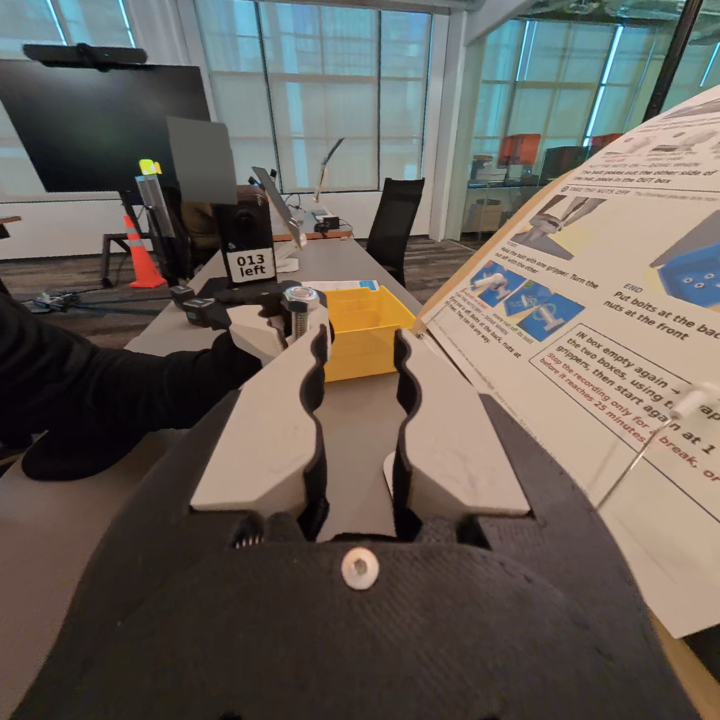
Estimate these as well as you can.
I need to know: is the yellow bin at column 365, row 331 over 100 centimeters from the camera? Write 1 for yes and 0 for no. 0
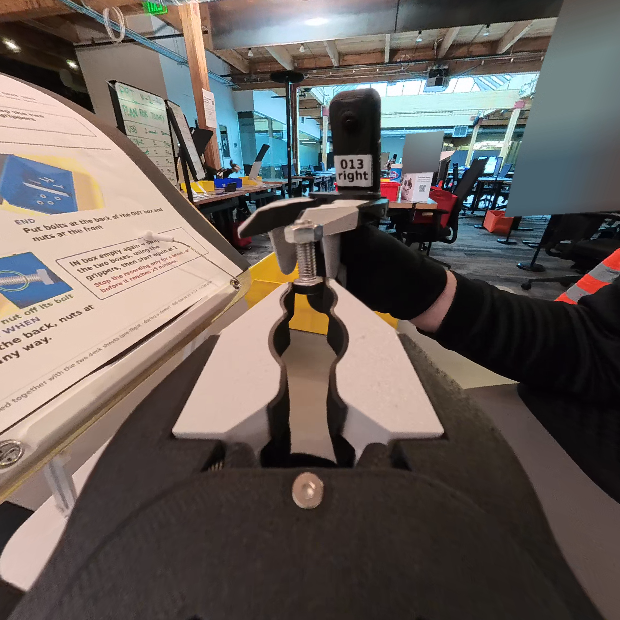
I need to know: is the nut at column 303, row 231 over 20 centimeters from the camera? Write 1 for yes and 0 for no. 0
